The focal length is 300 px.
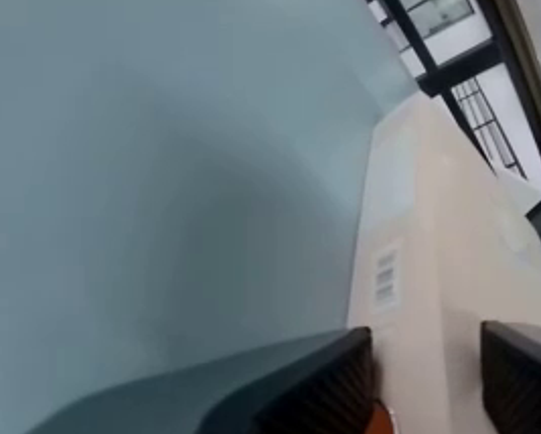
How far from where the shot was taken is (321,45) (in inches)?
9.62

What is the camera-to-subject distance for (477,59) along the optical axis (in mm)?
513

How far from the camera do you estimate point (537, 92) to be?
1.523 ft

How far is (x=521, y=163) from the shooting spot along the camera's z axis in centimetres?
322.4

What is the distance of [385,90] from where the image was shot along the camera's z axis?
33.7cm

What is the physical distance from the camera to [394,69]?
41.2 centimetres
